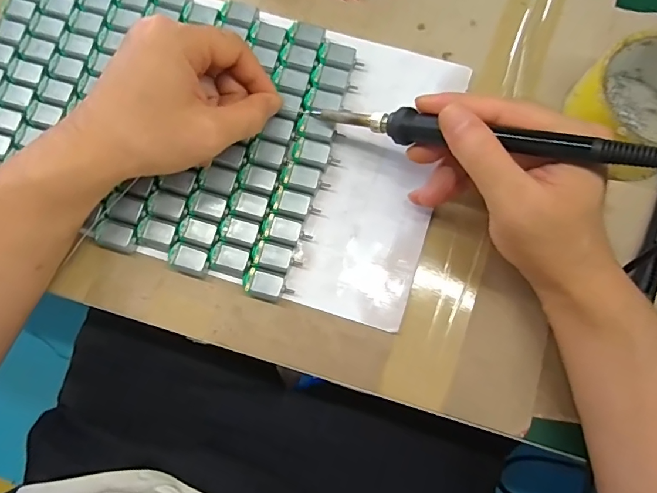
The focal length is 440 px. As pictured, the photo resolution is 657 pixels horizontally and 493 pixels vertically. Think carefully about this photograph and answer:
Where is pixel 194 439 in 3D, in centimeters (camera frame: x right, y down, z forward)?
(-12.5, 18.0, 41.2)

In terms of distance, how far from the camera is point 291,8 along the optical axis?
13.86 inches

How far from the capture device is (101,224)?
30.6 cm

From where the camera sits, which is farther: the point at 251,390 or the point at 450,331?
the point at 251,390

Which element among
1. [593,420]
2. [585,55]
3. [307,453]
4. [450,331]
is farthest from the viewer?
[307,453]

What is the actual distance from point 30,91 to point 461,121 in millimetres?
313

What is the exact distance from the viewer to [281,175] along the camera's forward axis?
1.013 feet

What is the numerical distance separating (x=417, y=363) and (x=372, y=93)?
0.200 m

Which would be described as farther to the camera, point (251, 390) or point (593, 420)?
point (251, 390)

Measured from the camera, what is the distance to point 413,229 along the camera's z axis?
1.023 ft

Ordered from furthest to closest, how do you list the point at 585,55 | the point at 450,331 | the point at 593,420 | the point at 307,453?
the point at 307,453, the point at 585,55, the point at 450,331, the point at 593,420

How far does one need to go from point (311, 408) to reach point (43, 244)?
289 millimetres

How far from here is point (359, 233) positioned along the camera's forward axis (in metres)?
0.312

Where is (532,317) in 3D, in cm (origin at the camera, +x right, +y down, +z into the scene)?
(13.7, 4.7, 29.4)

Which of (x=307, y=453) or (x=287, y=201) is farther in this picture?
(x=307, y=453)

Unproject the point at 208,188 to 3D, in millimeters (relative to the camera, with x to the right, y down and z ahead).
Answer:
(-84, -41, 309)

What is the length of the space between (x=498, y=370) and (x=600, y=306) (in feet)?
0.269

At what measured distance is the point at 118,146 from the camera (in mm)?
243

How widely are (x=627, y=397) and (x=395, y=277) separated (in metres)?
0.146

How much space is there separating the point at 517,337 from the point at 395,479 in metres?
0.224

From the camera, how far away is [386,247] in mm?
309

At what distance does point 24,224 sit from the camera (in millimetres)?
249

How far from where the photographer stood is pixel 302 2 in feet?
1.157
